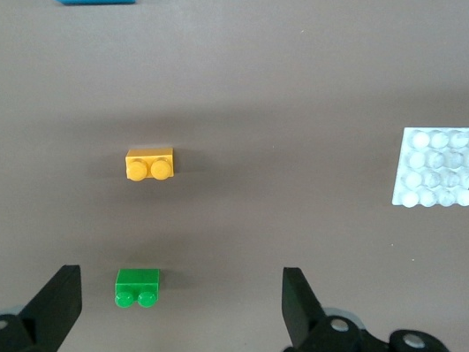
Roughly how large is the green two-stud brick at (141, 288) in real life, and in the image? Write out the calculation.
Actual size ≈ 6.3 cm
Opposite edges: (115, 288), (158, 288)
Size in pixels = 158 - 115 = 43 px
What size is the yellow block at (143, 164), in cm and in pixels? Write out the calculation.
Actual size ≈ 6.0 cm
Opposite edges: (126, 165), (172, 163)
Size in pixels = sqrt((172 - 126)^2 + (165 - 163)^2) = 46 px
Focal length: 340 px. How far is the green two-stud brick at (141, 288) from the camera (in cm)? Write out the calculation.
Distance = focal length * actual size / size in pixels = 340 * 6.3 / 43 = 49.8 cm
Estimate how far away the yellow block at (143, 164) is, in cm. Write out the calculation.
Distance = focal length * actual size / size in pixels = 340 * 6.0 / 46 = 44.3 cm
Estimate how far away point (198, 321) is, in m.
0.579
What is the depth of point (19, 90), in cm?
45.4
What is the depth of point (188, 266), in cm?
54.8
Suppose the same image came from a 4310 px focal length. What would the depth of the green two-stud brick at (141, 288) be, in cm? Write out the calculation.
Distance = focal length * actual size / size in pixels = 4310 * 6.3 / 43 = 631.5 cm
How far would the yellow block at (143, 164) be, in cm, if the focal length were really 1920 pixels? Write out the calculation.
Distance = focal length * actual size / size in pixels = 1920 * 6.0 / 46 = 250.4 cm
